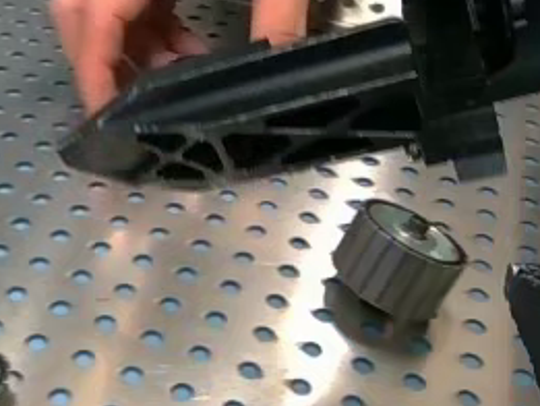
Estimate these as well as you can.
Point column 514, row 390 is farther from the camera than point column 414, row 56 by 9.6 centimetres.
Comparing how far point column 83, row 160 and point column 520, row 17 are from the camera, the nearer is point column 520, row 17.
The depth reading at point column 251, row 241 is 27.9 centimetres.
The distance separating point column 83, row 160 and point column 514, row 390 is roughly 14.5 centimetres.
